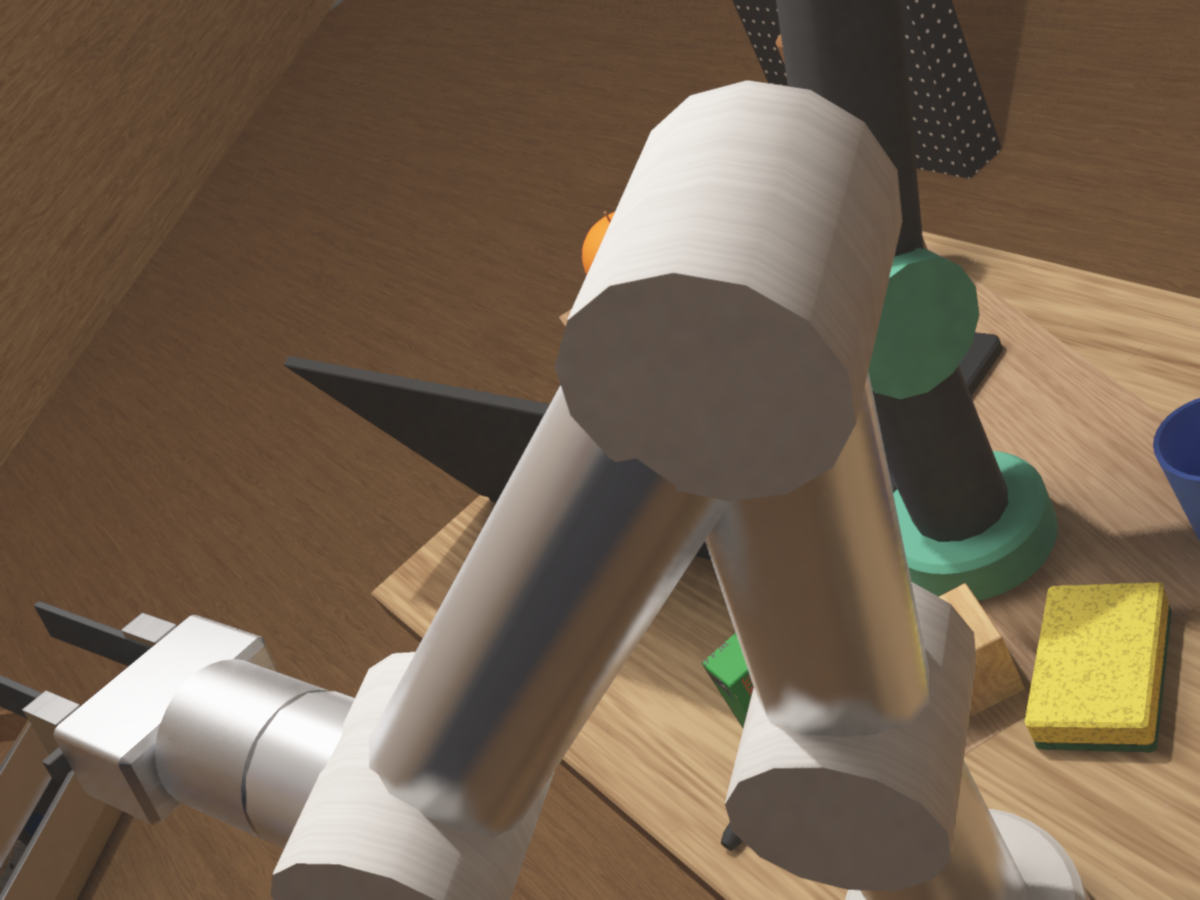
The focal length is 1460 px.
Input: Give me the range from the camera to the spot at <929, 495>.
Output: 85.9 cm.
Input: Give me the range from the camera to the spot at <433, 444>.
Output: 107.1 cm.
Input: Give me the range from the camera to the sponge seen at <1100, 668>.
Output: 78.2 cm.
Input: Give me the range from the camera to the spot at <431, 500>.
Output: 280.3 cm.
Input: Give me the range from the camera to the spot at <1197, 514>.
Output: 79.7 cm.
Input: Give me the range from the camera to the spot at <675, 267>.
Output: 40.6 cm.
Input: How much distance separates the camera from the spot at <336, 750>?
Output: 59.6 cm.
